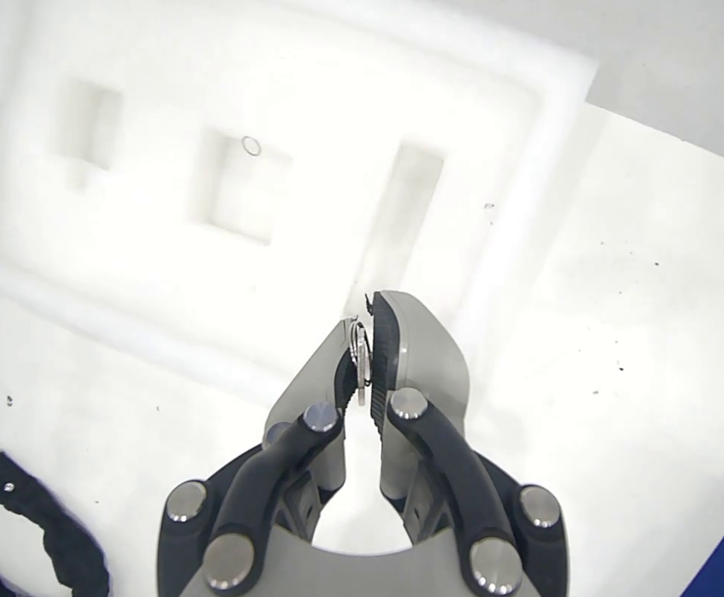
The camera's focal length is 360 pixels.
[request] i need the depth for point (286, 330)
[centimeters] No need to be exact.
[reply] 19 cm.
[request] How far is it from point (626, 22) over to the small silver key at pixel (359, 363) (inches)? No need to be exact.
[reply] 9 in.
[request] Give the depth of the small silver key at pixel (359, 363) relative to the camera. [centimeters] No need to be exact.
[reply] 11 cm.
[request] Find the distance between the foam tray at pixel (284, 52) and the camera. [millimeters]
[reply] 167 mm.
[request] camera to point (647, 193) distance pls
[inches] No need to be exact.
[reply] 7 in.
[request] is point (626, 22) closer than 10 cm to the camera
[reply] No.
